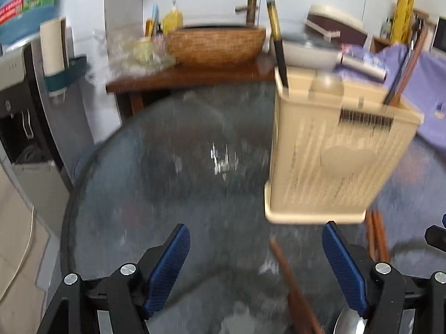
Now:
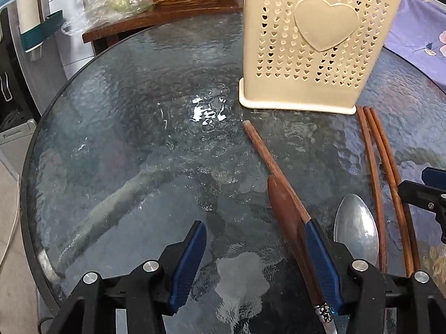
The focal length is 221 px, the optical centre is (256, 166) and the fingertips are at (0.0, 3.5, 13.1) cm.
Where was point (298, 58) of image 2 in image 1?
[320, 186]
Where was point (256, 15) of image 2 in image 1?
[287, 156]
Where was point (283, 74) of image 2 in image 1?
[305, 197]
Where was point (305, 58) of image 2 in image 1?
[326, 185]
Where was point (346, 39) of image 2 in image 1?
[363, 168]
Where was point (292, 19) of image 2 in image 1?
[318, 160]
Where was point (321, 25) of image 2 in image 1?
[343, 163]
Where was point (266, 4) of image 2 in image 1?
[297, 148]
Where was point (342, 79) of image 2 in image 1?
[355, 197]
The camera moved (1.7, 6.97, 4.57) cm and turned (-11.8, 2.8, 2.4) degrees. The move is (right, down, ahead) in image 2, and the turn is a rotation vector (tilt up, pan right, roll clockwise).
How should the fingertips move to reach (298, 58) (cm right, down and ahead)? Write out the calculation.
Match in image 1: (320, 186)
Lens distortion: too large to triangulate
Depth ≈ 18.0 cm
Right of the camera ≈ 3.8 cm
Down from the camera ≈ -9.8 cm
Offset = (right, down, depth) - fingertips = (3.8, -9.8, 18.0) - (0.0, 3.5, 13.1) = (3.8, -13.3, 4.9) cm
Would the fingertips close on that exact spot? no
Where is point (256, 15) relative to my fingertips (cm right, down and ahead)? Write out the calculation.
Match in image 1: (287, 156)
Lens distortion: too large to triangulate
Depth ≈ 14.4 cm
Right of the camera ≈ 0.0 cm
Down from the camera ≈ -11.9 cm
Offset = (right, down, depth) - fingertips = (0.0, -11.9, 14.4) - (0.0, 3.5, 13.1) = (0.0, -15.4, 1.3) cm
Would the fingertips close on that exact spot? no
